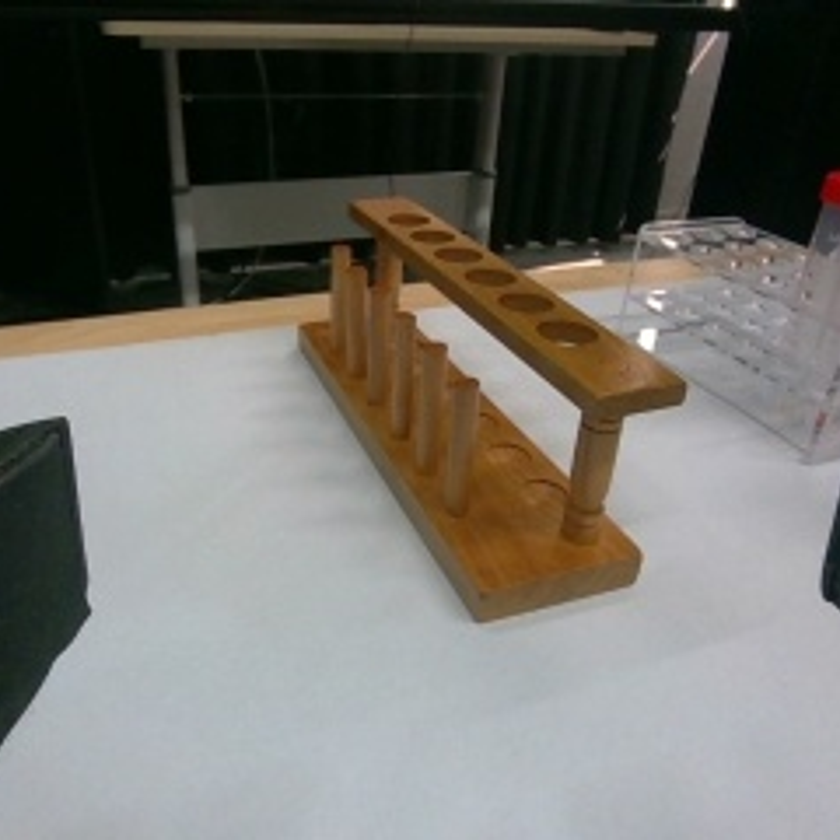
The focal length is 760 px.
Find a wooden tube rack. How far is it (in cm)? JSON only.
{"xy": [526, 547], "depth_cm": 28.1}
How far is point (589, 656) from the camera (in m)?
0.256
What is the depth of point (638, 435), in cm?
38.4
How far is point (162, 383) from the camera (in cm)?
41.2
